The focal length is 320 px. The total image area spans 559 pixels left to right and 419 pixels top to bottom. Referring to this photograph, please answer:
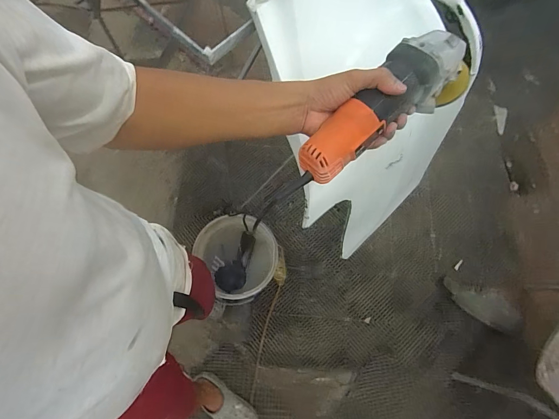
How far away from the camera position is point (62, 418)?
0.905 ft

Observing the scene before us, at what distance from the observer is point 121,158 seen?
1.560 metres

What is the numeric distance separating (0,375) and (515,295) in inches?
68.75

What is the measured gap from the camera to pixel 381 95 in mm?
392

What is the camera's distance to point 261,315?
1373 millimetres

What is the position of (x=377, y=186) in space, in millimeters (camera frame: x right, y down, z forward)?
(230, -54, 751)

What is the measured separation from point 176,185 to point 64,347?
4.464 ft

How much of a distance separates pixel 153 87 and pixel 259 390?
124.9cm

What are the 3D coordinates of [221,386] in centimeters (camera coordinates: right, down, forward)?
(-22.1, 67.9, 122.3)

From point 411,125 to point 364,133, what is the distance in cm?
33.3

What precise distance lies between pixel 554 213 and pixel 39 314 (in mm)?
2029

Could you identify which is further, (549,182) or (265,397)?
(549,182)

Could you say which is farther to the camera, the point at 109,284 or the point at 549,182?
the point at 549,182

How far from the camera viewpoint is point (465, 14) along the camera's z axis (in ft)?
2.229

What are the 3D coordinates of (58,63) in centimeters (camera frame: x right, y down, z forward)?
(-16.7, -11.0, 24.1)

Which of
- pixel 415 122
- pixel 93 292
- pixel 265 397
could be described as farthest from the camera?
pixel 265 397

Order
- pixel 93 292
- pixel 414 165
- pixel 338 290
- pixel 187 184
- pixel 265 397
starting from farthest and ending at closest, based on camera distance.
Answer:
pixel 187 184
pixel 338 290
pixel 265 397
pixel 414 165
pixel 93 292

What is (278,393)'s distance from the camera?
1.270 meters

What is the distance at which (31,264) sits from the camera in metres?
0.201

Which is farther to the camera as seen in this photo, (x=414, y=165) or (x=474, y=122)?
(x=474, y=122)

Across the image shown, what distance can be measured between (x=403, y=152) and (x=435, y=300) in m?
0.959

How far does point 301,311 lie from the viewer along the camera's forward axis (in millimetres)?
1385

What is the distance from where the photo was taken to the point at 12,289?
192 mm
